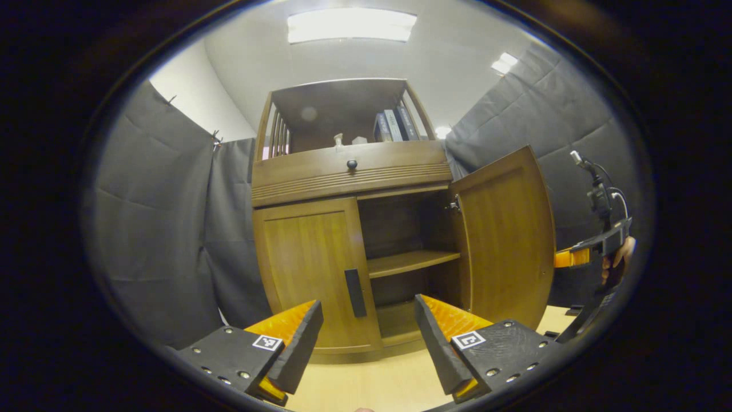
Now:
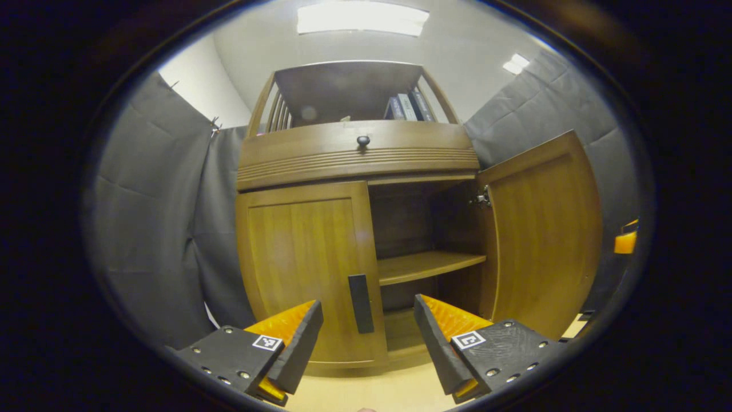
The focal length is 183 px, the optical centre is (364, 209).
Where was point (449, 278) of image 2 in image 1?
[434, 272]
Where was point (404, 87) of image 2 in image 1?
[390, 101]
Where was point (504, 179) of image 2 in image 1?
[470, 189]
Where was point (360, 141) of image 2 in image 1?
[349, 164]
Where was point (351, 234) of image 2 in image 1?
[346, 239]
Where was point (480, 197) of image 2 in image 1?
[452, 204]
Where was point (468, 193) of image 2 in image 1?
[443, 200]
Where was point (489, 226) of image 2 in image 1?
[461, 229]
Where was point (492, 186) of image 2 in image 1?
[461, 195]
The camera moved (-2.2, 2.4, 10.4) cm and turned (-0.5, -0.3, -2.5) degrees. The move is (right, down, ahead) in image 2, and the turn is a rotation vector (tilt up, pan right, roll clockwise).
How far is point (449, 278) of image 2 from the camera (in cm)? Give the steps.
In image 1: (434, 272)
Lens distortion: too large to triangulate
Depth by eye ≈ 58.4 cm
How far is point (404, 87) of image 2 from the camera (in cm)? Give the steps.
In image 1: (390, 101)
Lens distortion: too large to triangulate
Depth by eye ≈ 65.1 cm
